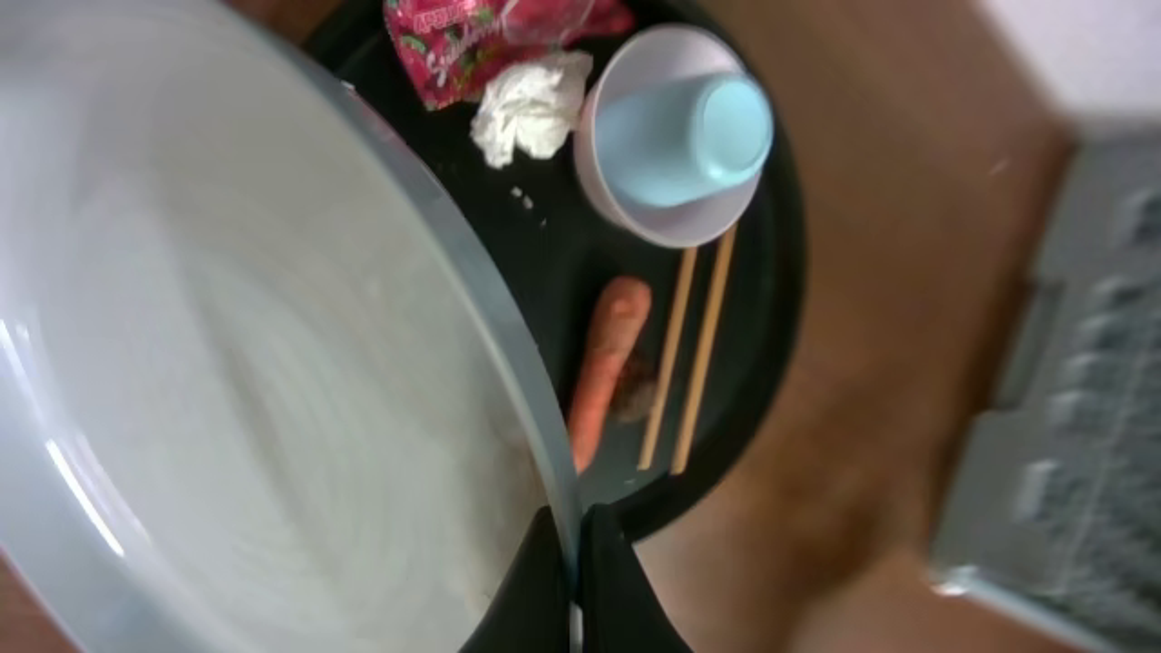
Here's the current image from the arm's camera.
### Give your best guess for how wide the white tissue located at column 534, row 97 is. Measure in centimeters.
~6.2 centimeters

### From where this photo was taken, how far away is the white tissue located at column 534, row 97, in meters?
~0.313 meters

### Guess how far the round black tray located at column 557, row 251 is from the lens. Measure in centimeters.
~36.1 centimeters

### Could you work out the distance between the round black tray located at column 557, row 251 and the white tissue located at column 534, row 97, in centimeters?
~9.0 centimeters

